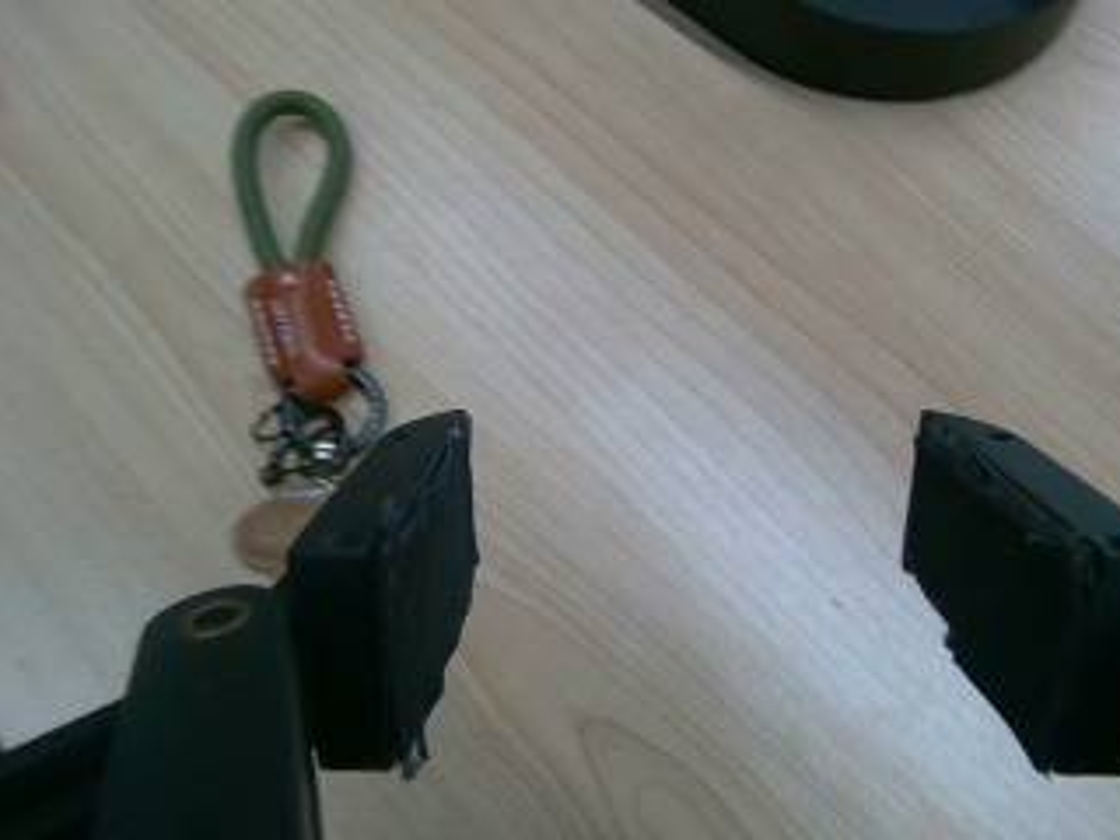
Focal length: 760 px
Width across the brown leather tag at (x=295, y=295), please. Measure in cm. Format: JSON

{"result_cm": 2.5}

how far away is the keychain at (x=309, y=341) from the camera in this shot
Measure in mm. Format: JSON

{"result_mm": 207}

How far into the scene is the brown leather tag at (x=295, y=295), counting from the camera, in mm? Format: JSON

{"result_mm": 210}

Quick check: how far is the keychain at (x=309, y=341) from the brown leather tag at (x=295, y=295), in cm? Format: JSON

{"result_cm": 1.5}

